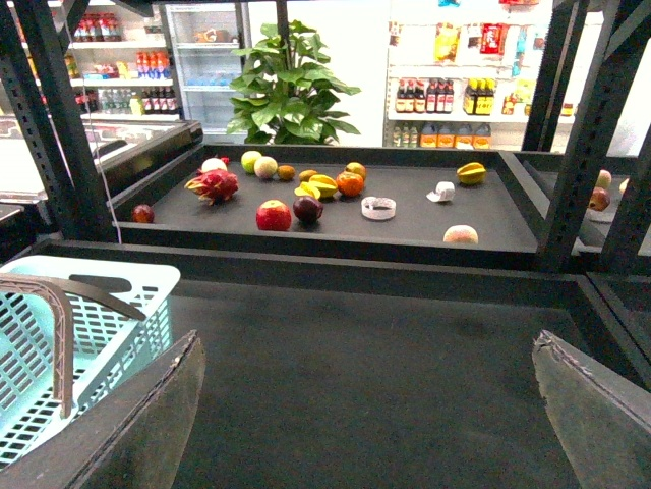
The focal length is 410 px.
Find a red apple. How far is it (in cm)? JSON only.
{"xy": [275, 214], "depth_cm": 106.6}
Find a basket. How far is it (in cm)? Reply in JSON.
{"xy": [116, 345], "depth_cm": 47.5}
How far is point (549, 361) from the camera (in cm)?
9.2
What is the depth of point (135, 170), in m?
1.262
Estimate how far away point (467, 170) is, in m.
1.345
